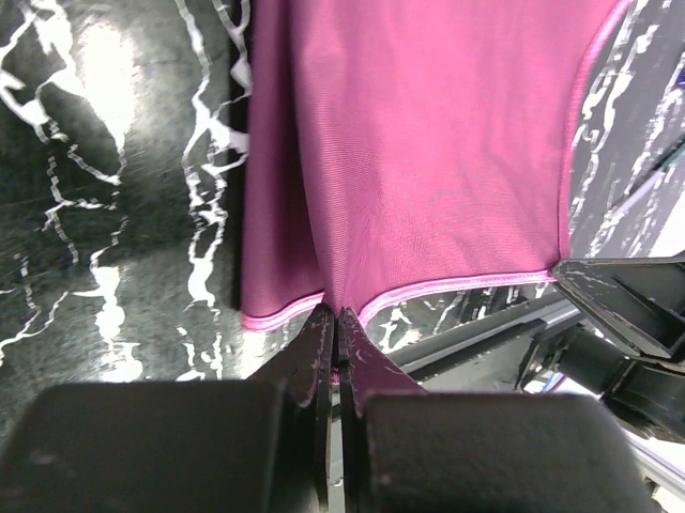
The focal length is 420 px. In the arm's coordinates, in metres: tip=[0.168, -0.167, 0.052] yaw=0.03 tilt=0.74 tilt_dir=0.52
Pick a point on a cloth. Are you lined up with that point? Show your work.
Cloth: at (412, 122)
Going straight down, the gripper lands at: (281, 268)
Gap right in the picture ≈ 0.075 m
Gap up in the picture ≈ 0.050 m
Picture right, in the arm's axes = (cos(yaw), sin(yaw)) = (cos(0.03), sin(0.03)) = (1.000, 0.030)
Picture up, in the arm's axes = (-sin(yaw), cos(yaw)) = (-0.030, 1.000)
Move = gap right · picture right + gap up · picture up = 0.075 · (1.000, 0.030) + 0.050 · (-0.030, 1.000) = (0.073, 0.052) m
Target = tip + move = (0.168, -0.167) + (0.073, 0.052) = (0.241, -0.115) m
Length of the move = √(0.073² + 0.052²) = 0.090 m
Lined up (within 0.02 m)? 0.090 ≥ 0.02, so no
